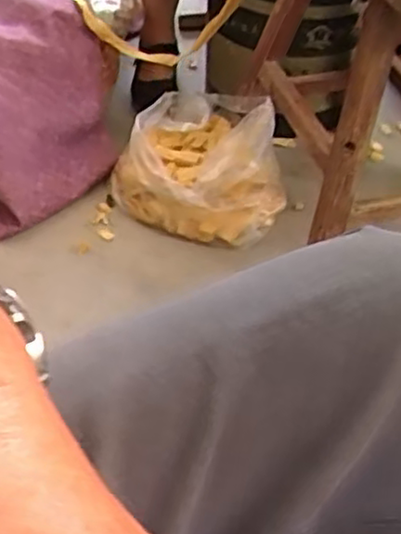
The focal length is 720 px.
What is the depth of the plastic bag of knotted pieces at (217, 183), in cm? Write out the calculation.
Edges: (107, 197), (286, 197)
Actual size ≈ 27.2 cm
Size in pixels = 286 - 107 = 179 px
Distance from the camera = focal length · actual size / size in pixels = 720 · 27.2 / 179 = 109.4 cm
